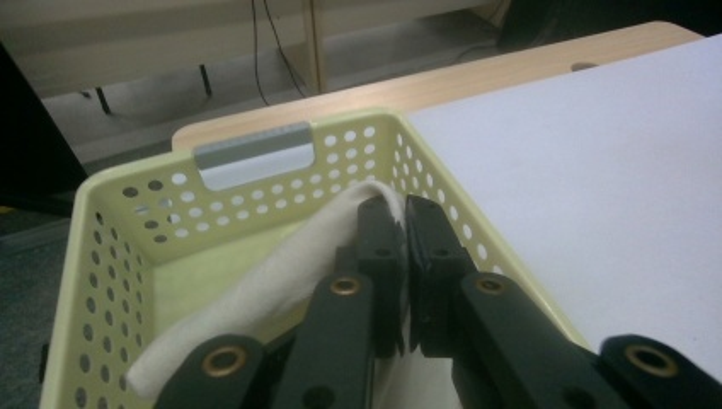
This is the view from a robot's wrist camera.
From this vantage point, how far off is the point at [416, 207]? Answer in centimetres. 10.4 centimetres
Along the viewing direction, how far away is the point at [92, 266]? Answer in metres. 0.193 metres
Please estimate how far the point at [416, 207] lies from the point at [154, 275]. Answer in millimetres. 236 millimetres
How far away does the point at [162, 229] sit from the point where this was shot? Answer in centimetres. 25.8 centimetres
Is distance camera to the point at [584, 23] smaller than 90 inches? Yes
